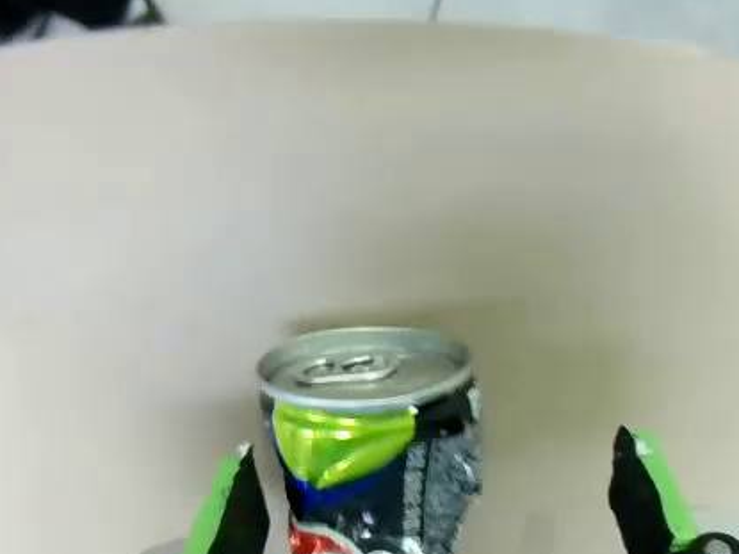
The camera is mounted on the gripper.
Prompt: If I'm looking through this camera, how far away is the black can at pixel (373, 494) in m? Answer in JSON.
Response: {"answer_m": 0.138}

Prompt: Compare the depth of point (98, 187) and point (713, 421); which is closer to the camera? Answer in JSON.
Response: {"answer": "point (98, 187)"}

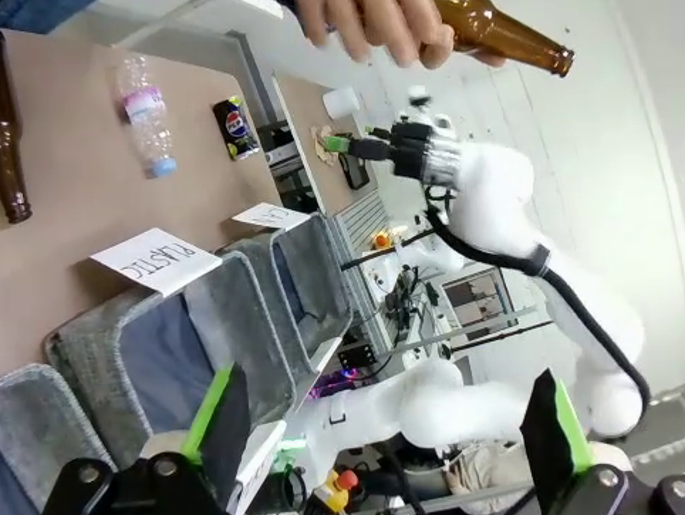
Prompt: If I'm looking through this camera, how far away is point (390, 407) in m? Answer in JSON.
Response: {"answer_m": 0.924}

Prompt: Compare the depth of point (169, 448) and the dark can at pixel (235, 128); which is closer to the camera? Answer in JSON.
Response: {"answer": "point (169, 448)"}

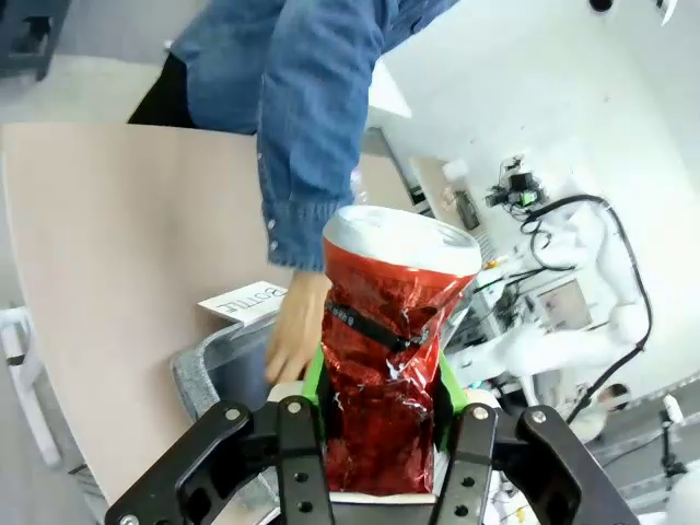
Prompt: If I'm looking through this camera, how far away is the red can at pixel (388, 361) in m? Answer in JSON.
Response: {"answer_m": 0.116}

Prompt: Compare the depth of point (448, 41) and the tan table at pixel (121, 240); which is closer to the camera? Answer in JSON.
Response: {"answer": "tan table at pixel (121, 240)"}

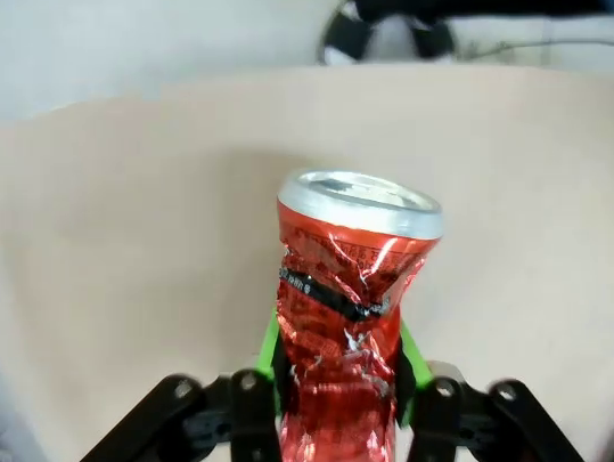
Prompt: If I'm looking through this camera, how far away is the red can at pixel (346, 338) in m? Answer in JSON.
Response: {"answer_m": 0.119}

Prompt: Compare the depth of point (385, 363) and point (117, 176); which is closer to the camera? Answer in JSON.
Response: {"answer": "point (385, 363)"}

